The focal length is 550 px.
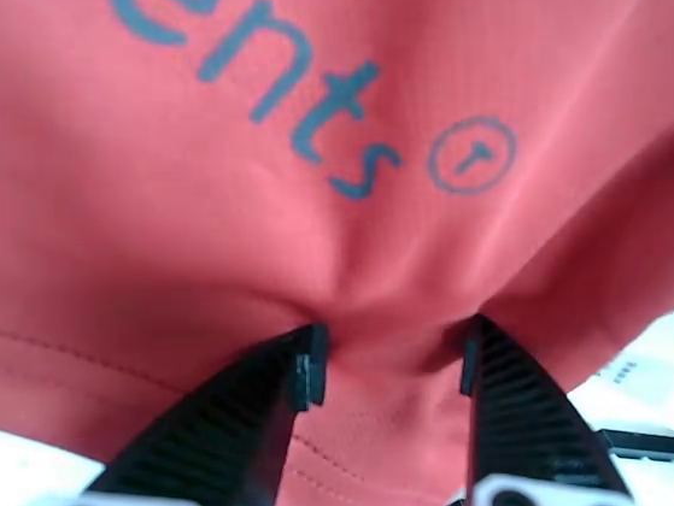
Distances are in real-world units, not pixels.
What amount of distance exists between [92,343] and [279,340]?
0.039 m

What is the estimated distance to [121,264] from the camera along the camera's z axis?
0.339 feet

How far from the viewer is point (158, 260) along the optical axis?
0.103 meters

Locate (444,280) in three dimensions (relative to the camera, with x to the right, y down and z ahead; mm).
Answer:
(23, 6, 117)

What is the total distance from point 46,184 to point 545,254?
0.101 m

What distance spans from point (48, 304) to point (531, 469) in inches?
3.56

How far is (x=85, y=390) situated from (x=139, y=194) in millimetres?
50

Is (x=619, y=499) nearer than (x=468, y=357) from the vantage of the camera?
Yes

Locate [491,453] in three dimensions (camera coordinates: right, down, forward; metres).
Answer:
(0.024, 0.031, 0.086)

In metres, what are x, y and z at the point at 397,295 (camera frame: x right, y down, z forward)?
(0.013, 0.009, 0.119)

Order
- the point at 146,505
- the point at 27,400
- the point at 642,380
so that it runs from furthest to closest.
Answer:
the point at 642,380
the point at 27,400
the point at 146,505

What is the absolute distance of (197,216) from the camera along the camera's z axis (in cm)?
9.7

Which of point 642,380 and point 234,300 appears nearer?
point 234,300

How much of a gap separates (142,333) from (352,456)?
7.1 centimetres

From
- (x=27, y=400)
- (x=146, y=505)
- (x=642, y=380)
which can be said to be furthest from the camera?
(x=642, y=380)

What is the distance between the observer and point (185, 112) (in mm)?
86

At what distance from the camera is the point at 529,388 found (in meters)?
0.101

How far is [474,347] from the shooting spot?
11.7 cm

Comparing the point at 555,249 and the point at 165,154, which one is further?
the point at 555,249

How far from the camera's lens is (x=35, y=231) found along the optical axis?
0.096 metres

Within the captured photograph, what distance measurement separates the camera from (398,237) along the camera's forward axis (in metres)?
0.108

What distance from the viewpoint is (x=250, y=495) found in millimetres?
86

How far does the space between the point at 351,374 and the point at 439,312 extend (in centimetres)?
2.7
